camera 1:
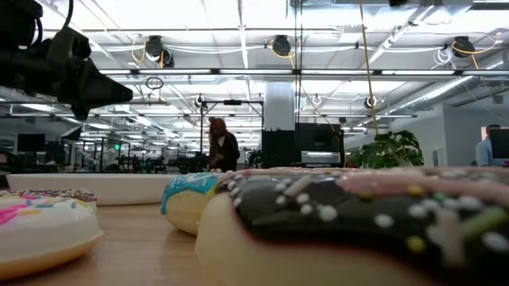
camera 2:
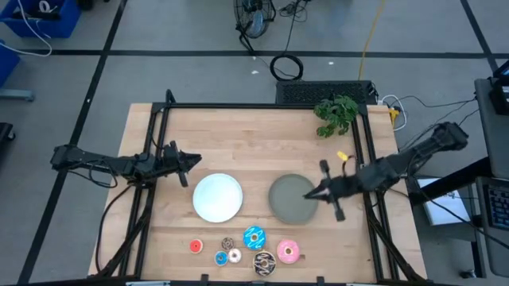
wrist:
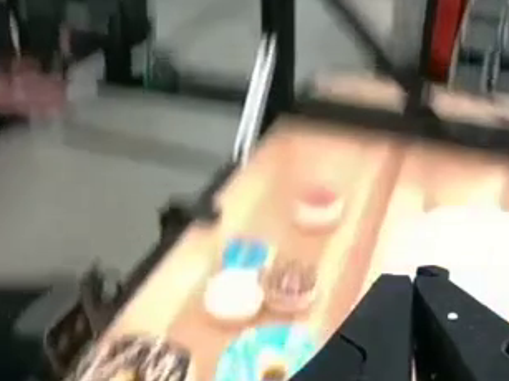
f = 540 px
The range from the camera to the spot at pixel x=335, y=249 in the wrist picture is fifty-one centimetres.
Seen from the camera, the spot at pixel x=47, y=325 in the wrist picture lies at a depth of thirty-eight centimetres.
